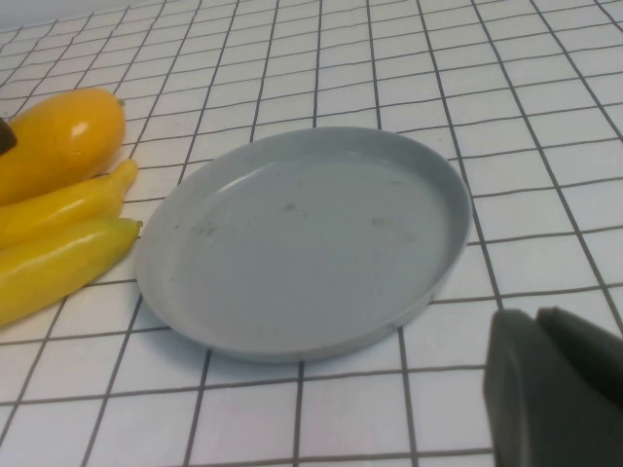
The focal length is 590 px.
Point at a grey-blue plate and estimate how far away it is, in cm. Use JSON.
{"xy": [303, 243], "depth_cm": 35.6}
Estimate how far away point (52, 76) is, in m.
0.62
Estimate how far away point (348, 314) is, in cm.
30.8
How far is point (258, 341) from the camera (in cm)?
30.6
